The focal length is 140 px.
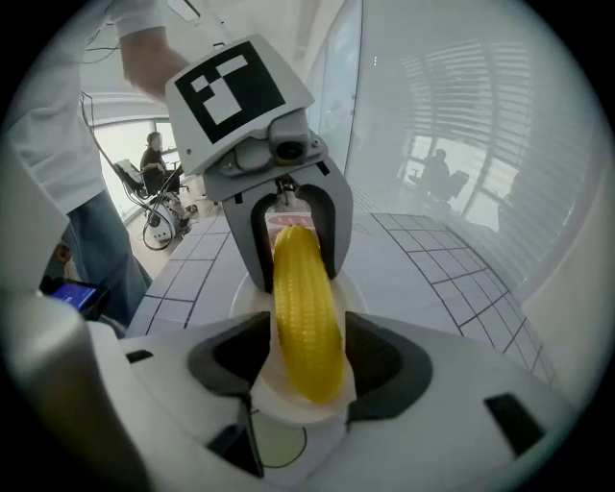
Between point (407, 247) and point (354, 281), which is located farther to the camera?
point (407, 247)

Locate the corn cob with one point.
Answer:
(306, 308)

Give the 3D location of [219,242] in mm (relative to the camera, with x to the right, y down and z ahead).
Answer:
(-145, 0, 216)

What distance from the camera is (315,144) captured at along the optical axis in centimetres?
9.6

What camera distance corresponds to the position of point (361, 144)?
2.323ft

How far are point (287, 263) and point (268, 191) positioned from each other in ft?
0.197

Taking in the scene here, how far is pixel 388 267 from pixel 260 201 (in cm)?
18.4

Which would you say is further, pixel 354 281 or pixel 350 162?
pixel 350 162

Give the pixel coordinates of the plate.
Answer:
[280, 403]

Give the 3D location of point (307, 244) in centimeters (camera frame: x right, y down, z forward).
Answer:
(0.0, 0.2, 13.3)

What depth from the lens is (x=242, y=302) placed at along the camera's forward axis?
0.411 ft

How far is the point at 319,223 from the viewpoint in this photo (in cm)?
15.0

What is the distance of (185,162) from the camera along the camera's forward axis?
65mm

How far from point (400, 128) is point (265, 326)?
706mm

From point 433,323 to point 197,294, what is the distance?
27.2 cm

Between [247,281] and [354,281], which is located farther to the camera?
[354,281]

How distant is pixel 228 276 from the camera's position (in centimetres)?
16.6

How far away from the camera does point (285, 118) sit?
71mm

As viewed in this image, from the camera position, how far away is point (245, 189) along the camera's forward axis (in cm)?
10.2
